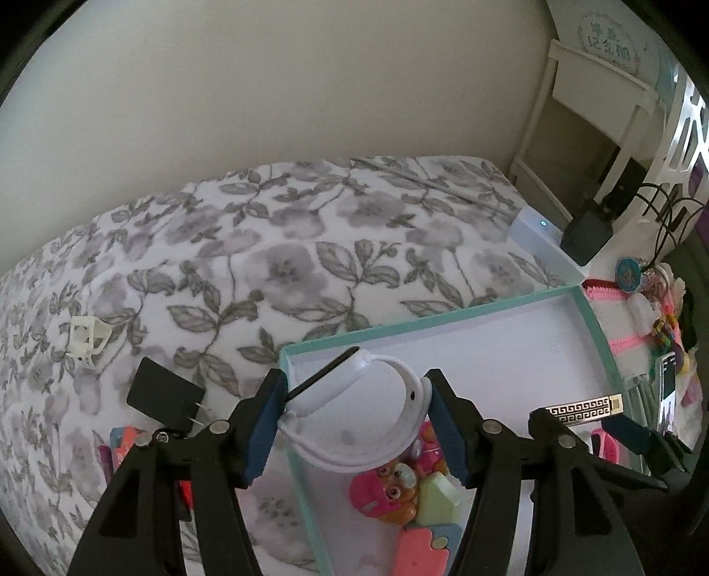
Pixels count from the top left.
Along the viewing direction, how far away is the black charger at (166, 394)? Round it.
15 cm.

Find the depth of the floral bedspread at (283, 265). Round it.
23 cm.

Length of the straight line joining the white smartwatch at (354, 412) and the floral bedspread at (283, 265)? Round it.
14 cm.

How far do you reckon the point at (446, 250) is from the black charger at (166, 394)? Round it.
27 cm.

Depth reading at the point at (150, 285)? Round it.
22 cm.

